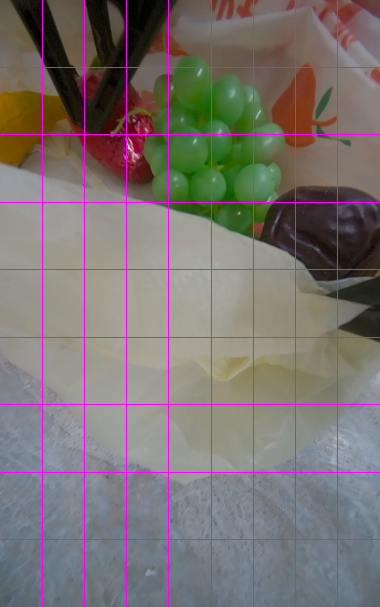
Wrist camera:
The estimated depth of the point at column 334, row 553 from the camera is 9.8 cm.
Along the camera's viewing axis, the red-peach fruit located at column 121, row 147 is 14.5 cm out.
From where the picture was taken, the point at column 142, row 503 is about 10.8 cm away.
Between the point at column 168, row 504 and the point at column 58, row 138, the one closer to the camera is the point at column 168, row 504.
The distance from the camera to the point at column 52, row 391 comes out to 12.5 cm.
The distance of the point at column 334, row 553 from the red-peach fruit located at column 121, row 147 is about 25.3 cm.
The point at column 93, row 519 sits 10.7 cm from the camera.
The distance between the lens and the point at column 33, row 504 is 11.1 cm.
